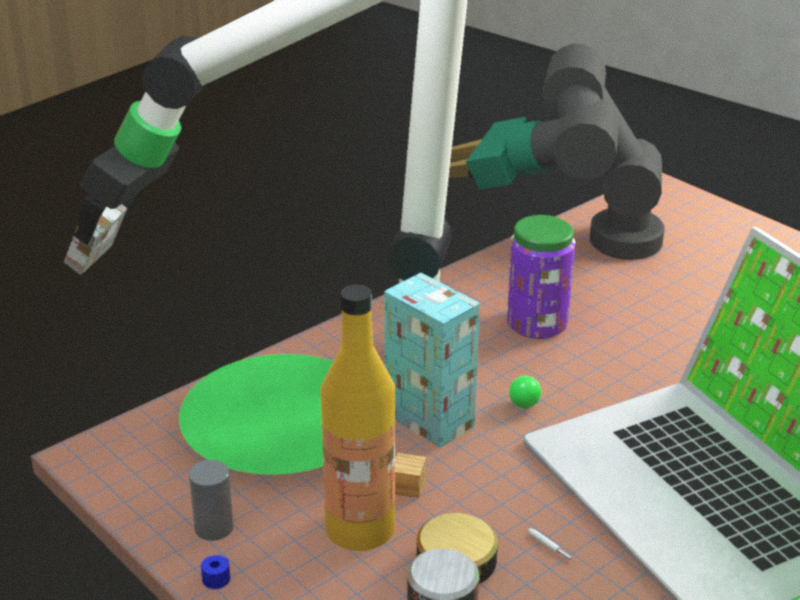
d(the bottle @ x=358, y=434, the cube @ x=409, y=475) - 16 cm.
the box @ x=98, y=241 range from camera - 168 cm.
camera depth of the bottle @ x=358, y=434 - 130 cm.
the cube @ x=409, y=475 distance from lens - 144 cm.
farther object (the spot at pixel x=345, y=416 | the jar @ x=540, y=276) - The jar @ x=540, y=276.
